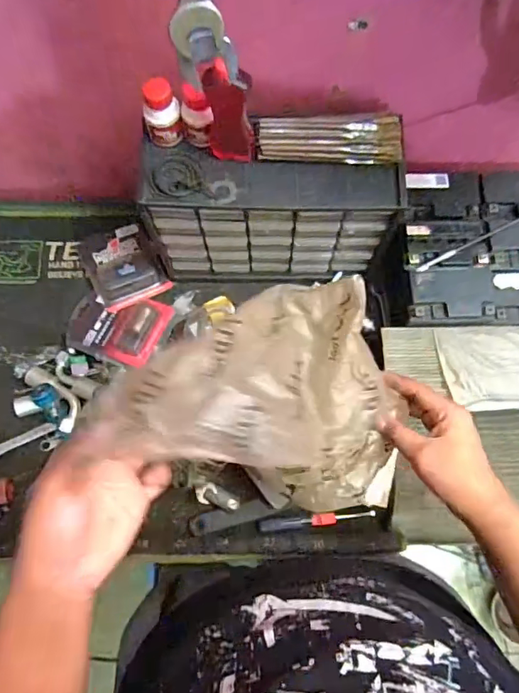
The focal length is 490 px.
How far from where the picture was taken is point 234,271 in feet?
2.31

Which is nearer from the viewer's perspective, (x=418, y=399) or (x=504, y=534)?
(x=504, y=534)

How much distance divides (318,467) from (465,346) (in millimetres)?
281

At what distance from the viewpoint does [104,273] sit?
0.69m

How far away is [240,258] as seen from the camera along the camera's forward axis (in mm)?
664

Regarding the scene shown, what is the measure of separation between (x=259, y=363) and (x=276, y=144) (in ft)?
0.88

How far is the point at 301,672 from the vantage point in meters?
0.28

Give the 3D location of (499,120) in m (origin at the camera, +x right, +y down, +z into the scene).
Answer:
(0.293, -0.276, 0.594)

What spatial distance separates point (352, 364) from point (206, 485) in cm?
30.4

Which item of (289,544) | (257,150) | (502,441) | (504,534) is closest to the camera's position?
(504,534)

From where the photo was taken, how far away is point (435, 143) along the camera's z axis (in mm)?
624

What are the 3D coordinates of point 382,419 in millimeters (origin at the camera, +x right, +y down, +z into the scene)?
(119, 71, 470)

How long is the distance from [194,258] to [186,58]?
32.9cm

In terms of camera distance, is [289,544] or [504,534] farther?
[289,544]

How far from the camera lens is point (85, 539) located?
13.89 inches

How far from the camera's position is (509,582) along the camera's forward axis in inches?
15.67

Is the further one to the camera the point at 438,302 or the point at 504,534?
the point at 438,302

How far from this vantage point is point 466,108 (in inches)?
23.08

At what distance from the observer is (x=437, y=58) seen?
527 mm

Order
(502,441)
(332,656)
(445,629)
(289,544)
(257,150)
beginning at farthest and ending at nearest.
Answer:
(502,441) → (289,544) → (257,150) → (445,629) → (332,656)

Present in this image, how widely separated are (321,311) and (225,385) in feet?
0.39

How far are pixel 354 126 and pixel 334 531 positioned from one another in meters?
0.49

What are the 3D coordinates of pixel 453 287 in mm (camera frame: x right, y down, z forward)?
(250, -76, 626)
